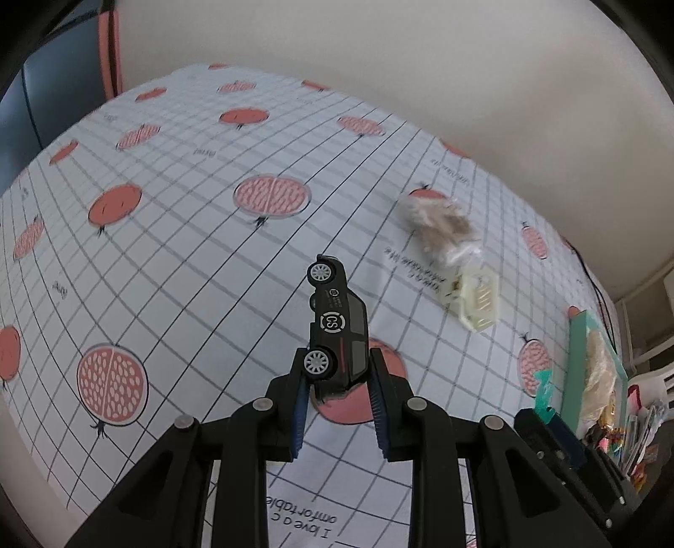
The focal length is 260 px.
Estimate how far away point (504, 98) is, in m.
0.305
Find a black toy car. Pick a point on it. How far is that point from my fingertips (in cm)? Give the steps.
Where the fingertips would meet: at (335, 357), depth ≈ 13.1 cm
Black toy car: at (335, 362), depth ≈ 10.0 cm
Ahead = object depth - fingertip depth = 10.0 - 13.1 = -3.1 cm
Right of the fingertips ≈ 0.0 cm
Down from the fingertips ≈ -0.6 cm
Total distance = sqrt(ahead^2 + right^2 + down^2) = sqrt((-3.1)^2 + 0.0^2 + (-0.6)^2) = 3.2 cm
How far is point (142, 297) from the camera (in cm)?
15.7
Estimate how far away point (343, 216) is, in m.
0.234
